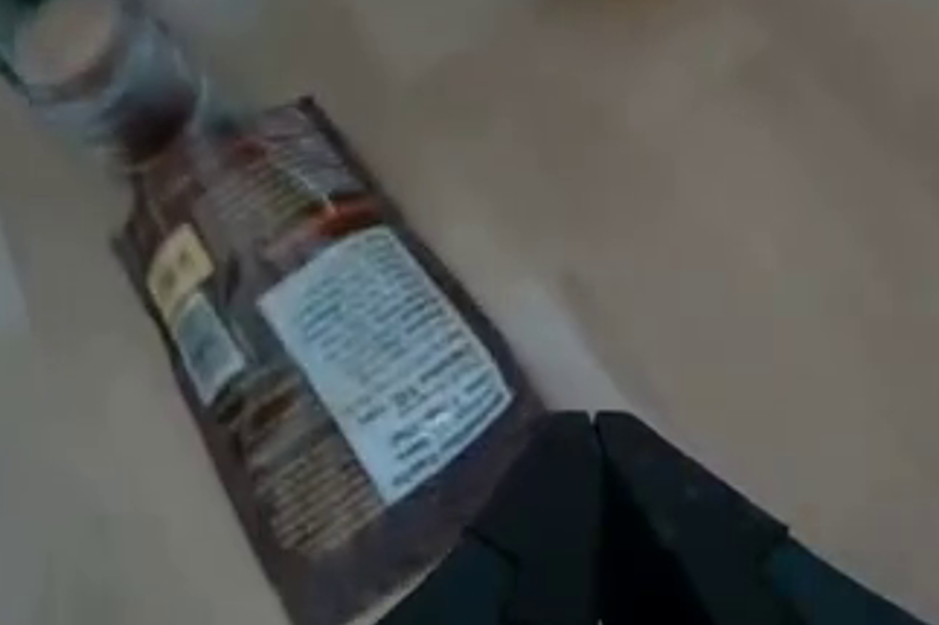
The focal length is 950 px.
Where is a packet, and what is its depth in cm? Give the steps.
Position in the image: (356, 388)
Edges: (193, 414), (451, 279)
Apparent size = √((451 - 193)² + (414 - 279)²) = 291 px
True size ≈ 7.4 cm
Depth = focal length × true size / apparent size = 950 × 7.4 / 291 = 24.2 cm
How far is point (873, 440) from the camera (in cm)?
20.2
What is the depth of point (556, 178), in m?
0.25
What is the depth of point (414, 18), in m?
0.28
